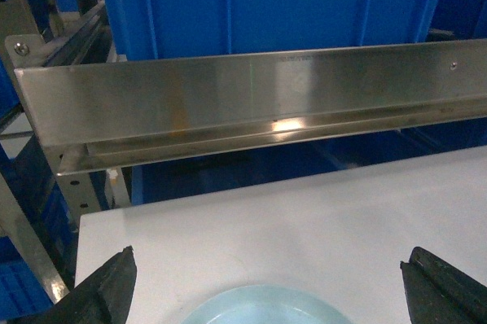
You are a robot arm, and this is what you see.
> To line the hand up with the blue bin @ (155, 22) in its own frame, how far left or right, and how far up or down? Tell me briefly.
It's 79 millimetres left and 52 millimetres up.
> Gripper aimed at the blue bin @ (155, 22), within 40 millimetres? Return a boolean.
false
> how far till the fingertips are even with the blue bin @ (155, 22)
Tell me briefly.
239 millimetres or so.
